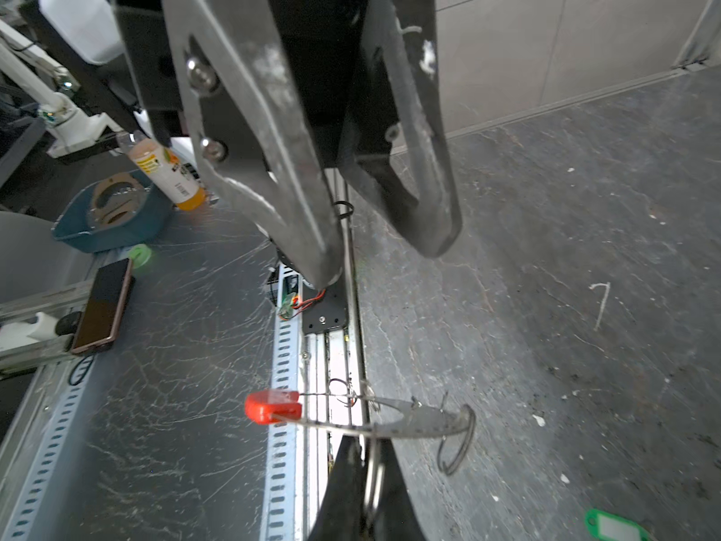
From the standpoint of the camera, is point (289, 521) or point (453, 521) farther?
point (289, 521)

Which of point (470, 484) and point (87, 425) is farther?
point (87, 425)

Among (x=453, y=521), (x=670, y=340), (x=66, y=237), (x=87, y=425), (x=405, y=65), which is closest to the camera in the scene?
(x=405, y=65)

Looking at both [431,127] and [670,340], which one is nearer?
[431,127]

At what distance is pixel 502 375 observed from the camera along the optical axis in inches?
14.30

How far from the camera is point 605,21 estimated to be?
1.770 feet

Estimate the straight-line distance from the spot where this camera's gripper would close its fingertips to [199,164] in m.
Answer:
0.102

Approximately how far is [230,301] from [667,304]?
0.616 m

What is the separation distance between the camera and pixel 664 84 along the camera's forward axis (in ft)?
1.758

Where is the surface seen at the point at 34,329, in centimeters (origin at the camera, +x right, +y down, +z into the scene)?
(-60.4, 10.2, 57.9)

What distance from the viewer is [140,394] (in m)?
0.474

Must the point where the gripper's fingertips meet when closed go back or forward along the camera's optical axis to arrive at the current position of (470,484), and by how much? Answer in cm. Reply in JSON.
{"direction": "forward", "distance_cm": 22.5}

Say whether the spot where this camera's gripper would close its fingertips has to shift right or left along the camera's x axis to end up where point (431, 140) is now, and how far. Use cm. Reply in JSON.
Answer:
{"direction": "right", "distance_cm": 1.7}

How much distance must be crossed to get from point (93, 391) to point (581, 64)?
1042 millimetres

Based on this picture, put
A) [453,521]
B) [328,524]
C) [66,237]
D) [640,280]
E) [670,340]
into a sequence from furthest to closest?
1. [66,237]
2. [640,280]
3. [670,340]
4. [453,521]
5. [328,524]

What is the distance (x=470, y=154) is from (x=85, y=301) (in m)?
0.766

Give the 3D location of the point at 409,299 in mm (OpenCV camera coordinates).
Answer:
(72, 41, 446)

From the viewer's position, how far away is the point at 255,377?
44.1cm

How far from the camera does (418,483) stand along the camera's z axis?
332 mm

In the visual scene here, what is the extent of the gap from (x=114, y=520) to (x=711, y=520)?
0.643m

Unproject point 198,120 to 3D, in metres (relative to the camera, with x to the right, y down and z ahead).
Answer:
(-0.049, -0.043, 0.093)

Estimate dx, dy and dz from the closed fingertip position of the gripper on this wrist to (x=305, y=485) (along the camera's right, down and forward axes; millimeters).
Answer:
(-65, 185, 262)

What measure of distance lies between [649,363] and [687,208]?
23.4 centimetres

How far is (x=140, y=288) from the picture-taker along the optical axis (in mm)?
594

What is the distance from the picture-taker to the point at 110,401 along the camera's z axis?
481 mm

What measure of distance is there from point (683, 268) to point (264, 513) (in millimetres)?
583

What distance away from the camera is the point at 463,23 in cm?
52.3
